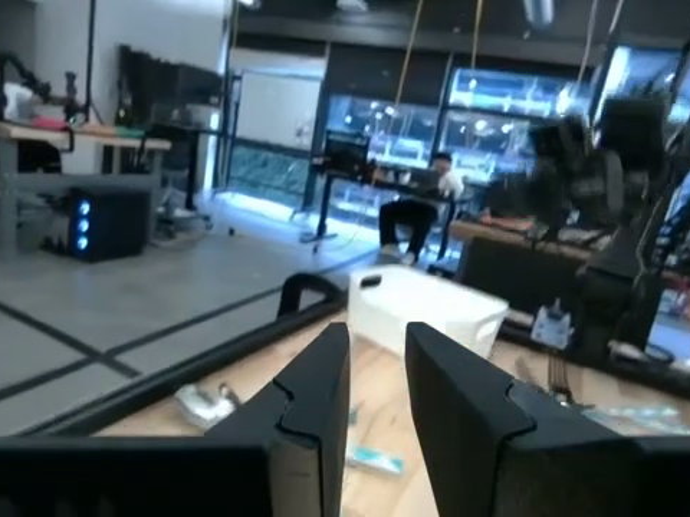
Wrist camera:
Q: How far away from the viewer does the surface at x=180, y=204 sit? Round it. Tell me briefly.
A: It's 4.3m away.
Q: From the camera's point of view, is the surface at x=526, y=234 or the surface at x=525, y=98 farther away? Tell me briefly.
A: The surface at x=525, y=98 is deeper.
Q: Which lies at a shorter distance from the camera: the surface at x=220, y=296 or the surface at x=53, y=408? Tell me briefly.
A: The surface at x=53, y=408 is closer.
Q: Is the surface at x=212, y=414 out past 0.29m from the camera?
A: Yes.
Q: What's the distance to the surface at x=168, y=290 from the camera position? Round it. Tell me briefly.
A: That's 2.8m.
